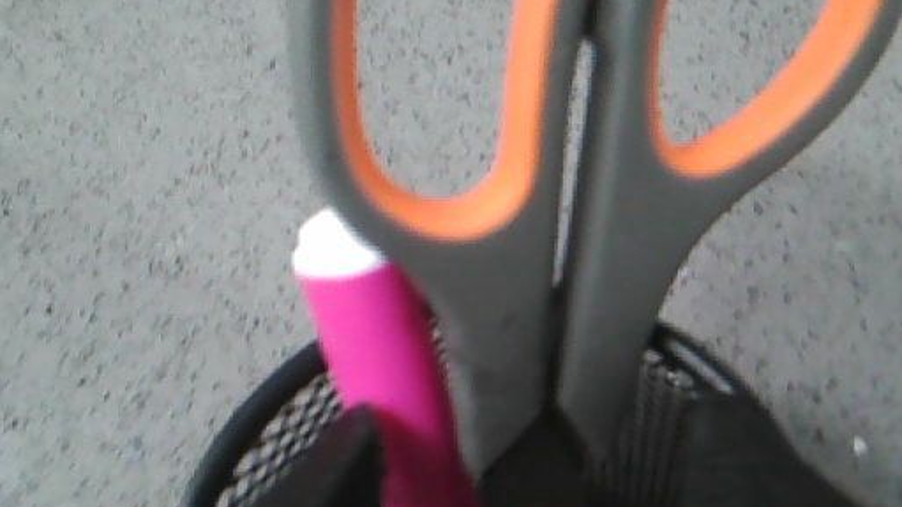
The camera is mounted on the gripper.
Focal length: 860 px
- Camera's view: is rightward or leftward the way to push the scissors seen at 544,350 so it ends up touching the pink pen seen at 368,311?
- leftward
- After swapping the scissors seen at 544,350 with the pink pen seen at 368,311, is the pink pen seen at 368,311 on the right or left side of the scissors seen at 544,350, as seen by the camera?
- right
